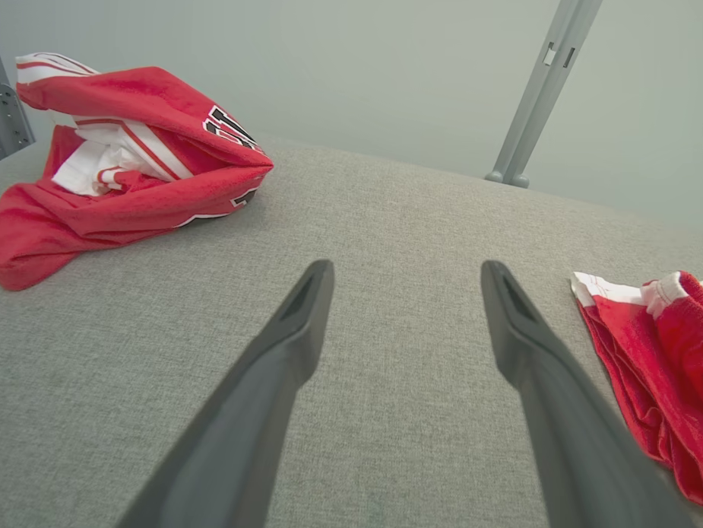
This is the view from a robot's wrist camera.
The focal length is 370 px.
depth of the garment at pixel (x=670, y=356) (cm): 21.5
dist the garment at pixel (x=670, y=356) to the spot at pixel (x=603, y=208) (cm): 25.6
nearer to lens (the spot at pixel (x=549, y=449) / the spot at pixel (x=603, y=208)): spot at pixel (x=549, y=449)
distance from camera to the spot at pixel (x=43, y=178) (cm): 27.4
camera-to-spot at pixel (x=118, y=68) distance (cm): 63.5
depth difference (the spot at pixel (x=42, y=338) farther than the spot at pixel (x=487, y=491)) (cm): 3.2
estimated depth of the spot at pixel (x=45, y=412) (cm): 17.9
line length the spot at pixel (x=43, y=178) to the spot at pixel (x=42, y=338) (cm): 13.3
